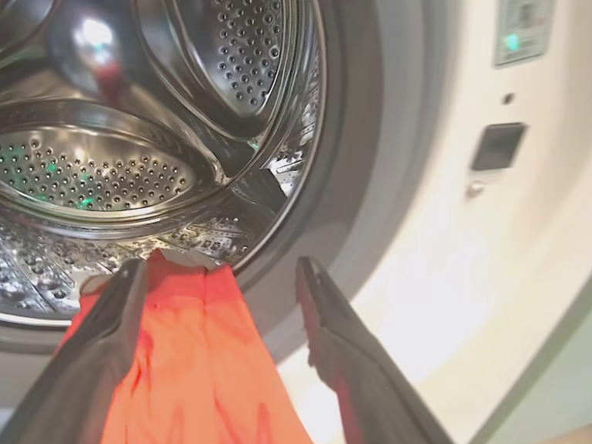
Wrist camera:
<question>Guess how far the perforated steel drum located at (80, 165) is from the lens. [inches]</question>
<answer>Its depth is about 18.0 in.</answer>
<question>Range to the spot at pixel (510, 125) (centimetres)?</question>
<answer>18.2 cm from the camera.</answer>
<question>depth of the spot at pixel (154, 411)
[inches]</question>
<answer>Maybe 7.8 in.</answer>
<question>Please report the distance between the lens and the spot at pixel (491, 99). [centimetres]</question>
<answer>It's about 17.2 cm away.</answer>
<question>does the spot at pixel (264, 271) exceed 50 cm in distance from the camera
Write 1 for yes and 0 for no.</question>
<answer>0</answer>
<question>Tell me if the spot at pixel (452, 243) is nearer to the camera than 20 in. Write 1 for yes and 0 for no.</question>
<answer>1</answer>
